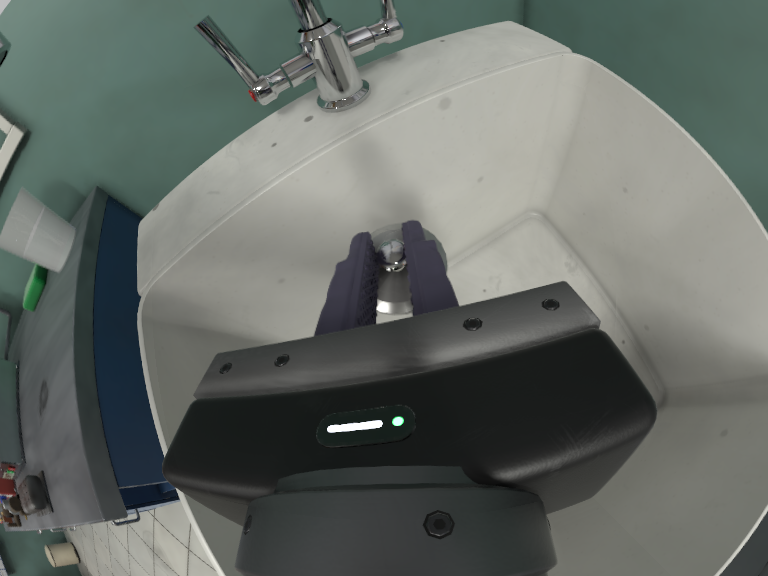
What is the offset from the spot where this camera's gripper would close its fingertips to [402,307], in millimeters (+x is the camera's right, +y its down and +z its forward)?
(8, 40, 4)

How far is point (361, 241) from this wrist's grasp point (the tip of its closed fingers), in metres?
0.024

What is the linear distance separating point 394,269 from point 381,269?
0.018 metres

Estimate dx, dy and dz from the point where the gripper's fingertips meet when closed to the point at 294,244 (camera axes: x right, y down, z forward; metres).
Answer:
(-0.094, -0.016, 0.102)

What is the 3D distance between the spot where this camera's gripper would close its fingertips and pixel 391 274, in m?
0.022

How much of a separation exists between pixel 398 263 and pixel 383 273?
0.021 metres

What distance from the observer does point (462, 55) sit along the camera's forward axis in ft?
0.777

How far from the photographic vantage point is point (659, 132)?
184 millimetres

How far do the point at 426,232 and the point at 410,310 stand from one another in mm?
57

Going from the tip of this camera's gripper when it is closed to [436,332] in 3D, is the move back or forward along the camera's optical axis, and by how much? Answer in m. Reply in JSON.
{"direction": "back", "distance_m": 0.114}

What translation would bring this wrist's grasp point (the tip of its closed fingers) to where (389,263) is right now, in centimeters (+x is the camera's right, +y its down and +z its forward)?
(0.0, 1.3, -0.6)

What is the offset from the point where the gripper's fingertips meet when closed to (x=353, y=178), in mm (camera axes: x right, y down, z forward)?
(-31, -72, 72)

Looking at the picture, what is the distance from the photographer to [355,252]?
15.3 centimetres

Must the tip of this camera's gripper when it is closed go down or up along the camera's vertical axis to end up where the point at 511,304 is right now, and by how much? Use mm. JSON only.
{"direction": "down", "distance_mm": 32}

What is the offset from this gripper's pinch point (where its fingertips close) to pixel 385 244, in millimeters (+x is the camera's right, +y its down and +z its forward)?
(-3, 1, -1)

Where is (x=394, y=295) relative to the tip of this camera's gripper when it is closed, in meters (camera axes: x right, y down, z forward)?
(0.003, 0.032, 0.007)

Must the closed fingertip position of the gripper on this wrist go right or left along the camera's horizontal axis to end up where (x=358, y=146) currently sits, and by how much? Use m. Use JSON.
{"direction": "left", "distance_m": 0.025}

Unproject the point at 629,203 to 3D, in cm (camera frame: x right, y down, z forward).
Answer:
(31.9, -11.0, 28.0)

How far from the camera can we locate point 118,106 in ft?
1.023

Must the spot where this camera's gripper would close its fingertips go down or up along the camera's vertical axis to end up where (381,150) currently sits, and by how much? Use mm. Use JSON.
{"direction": "up", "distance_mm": 95}
